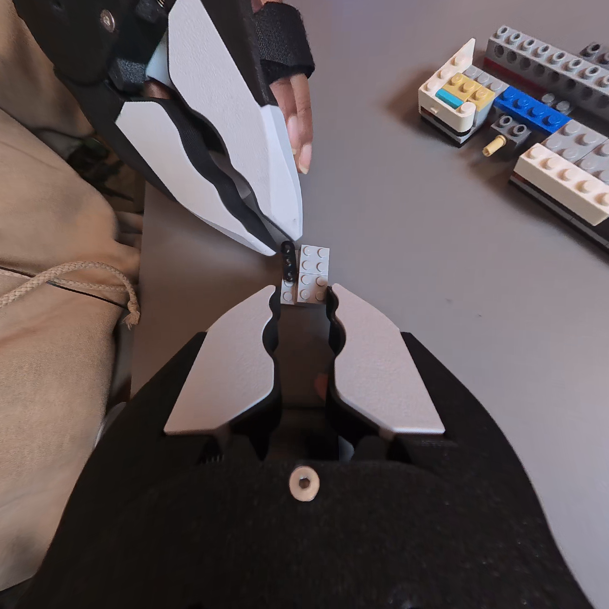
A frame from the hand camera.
The estimated depth of the spot at column 184, row 334 from the camera is 21.0 centimetres.
The distance from the camera to the grey tabletop at column 428, row 263 comes out to 13.8 centimetres.
The depth of the spot at column 124, row 26 is 9.5 centimetres.
The camera depth at the spot at column 462, row 66 is 12.9 centimetres.
In camera coordinates, the spot at column 482, row 243 has a depth of 12.8 centimetres.
